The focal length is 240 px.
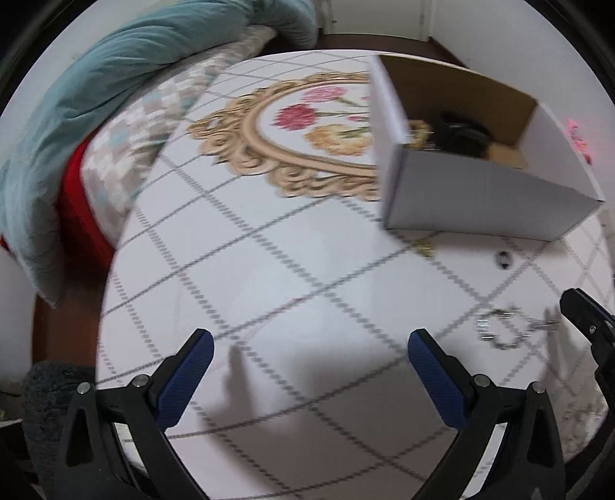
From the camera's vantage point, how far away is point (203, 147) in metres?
0.204

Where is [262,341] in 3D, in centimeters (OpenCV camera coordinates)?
(-2.8, 4.7, 13.3)

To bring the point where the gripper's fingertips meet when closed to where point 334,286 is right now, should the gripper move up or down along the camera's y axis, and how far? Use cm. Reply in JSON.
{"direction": "up", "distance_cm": 2.0}

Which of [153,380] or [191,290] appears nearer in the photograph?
[153,380]

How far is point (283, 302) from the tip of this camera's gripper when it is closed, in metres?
0.020

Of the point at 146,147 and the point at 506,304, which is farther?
the point at 146,147

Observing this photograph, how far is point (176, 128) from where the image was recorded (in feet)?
0.758

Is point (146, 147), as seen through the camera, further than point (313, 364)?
Yes

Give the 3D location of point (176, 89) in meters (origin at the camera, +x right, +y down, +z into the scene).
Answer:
(-0.216, -0.279, 0.258)

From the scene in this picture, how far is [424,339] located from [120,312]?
22.3 centimetres

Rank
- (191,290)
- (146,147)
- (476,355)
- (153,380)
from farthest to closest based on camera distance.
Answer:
(146,147) → (191,290) → (476,355) → (153,380)

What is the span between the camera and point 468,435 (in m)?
0.040

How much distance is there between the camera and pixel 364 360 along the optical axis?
0.400 feet

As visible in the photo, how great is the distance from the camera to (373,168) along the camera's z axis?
16.7 cm

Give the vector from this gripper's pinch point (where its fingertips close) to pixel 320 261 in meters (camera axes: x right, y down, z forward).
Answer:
(0.007, -0.035, 0.015)

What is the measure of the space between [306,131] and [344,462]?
254 millimetres

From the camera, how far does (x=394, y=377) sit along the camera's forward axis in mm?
116

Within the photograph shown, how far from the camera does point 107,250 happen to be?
0.932 feet

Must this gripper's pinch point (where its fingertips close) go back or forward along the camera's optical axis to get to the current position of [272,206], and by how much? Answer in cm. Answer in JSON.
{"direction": "forward", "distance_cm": 3.4}

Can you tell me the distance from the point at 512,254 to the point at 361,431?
0.161 m

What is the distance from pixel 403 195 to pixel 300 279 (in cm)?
7.7

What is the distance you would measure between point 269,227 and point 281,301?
0.052m

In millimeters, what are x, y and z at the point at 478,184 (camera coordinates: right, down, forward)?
(85, -39, 92)

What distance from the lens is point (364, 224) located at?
0.496ft

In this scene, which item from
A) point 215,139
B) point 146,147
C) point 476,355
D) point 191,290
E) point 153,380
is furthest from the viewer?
point 146,147

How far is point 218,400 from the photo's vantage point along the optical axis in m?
0.122

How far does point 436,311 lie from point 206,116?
306 mm
